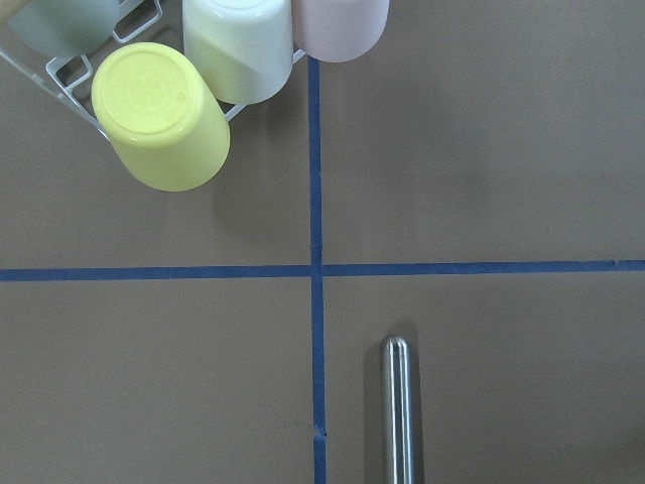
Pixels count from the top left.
Need depth of pixel (348,337) from the camera. Use centimeters. 39.8 cm.
For this image, determine the depth of pixel (209,26). Use centimeters. 26.7 cm.
Please estimate how far pixel (209,26) lies from pixel (159,268). Use centimeters. 20.4 cm.
From where this photo was taken, how far away is pixel (257,386) in centimeters? 39.1 cm.
From where this photo was taken, how far away is pixel (159,268) in centimeters? 39.2 cm.
Pixel (102,136) from pixel (561,167), distance in centimeters? 40.1 cm.
Tell me the distance between the camera and pixel (302,461). Use centimeters. 38.9 cm.
